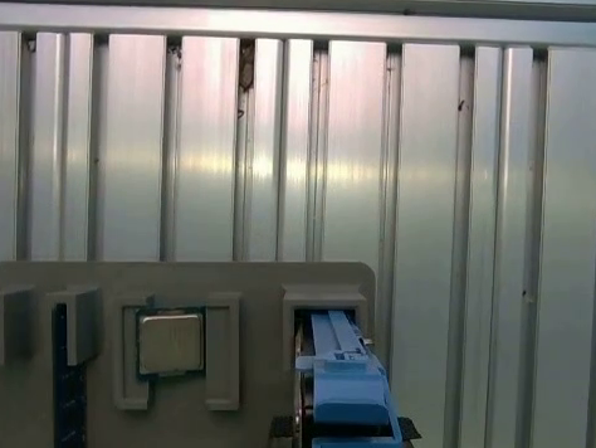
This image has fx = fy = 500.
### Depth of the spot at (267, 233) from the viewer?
About 27.1 centimeters.

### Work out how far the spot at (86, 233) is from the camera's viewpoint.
About 27.3 centimeters.

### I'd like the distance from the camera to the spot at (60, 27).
About 27.6 centimeters.

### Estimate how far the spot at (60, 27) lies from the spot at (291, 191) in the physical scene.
About 15.4 centimeters.

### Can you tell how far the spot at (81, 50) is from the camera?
About 27.6 centimeters.

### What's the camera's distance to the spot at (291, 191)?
About 27.2 centimeters.

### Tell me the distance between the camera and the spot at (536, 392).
About 26.7 centimeters.

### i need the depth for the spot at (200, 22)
About 27.5 centimeters.

